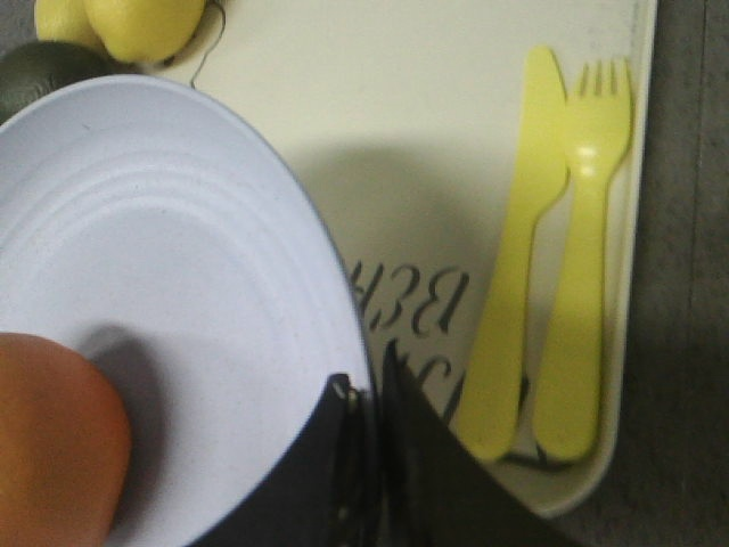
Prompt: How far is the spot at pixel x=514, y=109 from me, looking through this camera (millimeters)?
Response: 252 mm

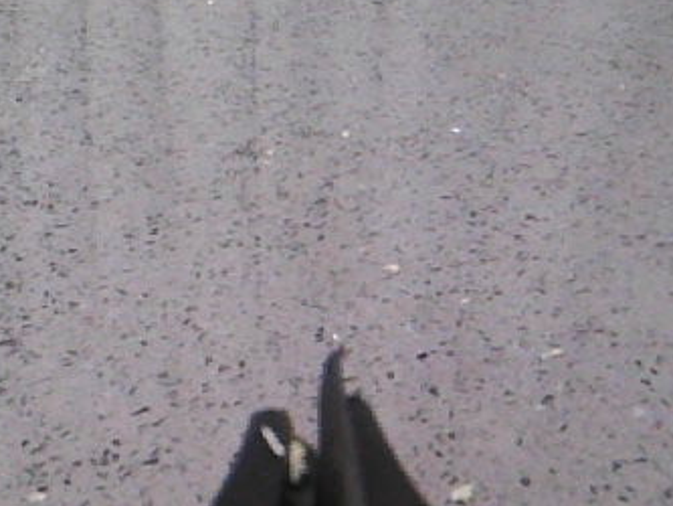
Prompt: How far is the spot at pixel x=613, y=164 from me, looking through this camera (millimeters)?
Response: 295 mm

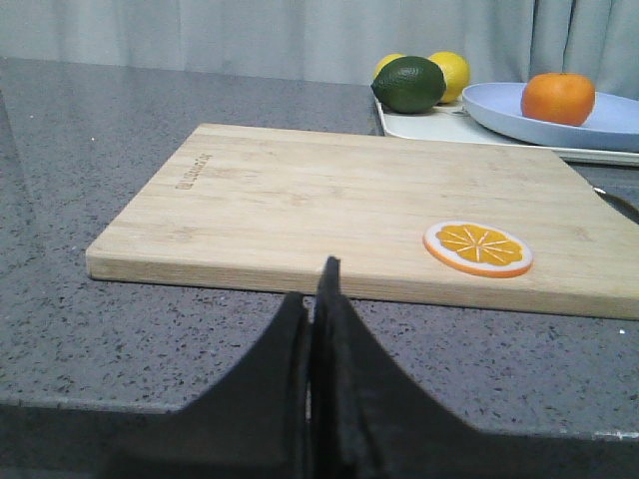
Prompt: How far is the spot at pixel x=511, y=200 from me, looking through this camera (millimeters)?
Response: 350 mm

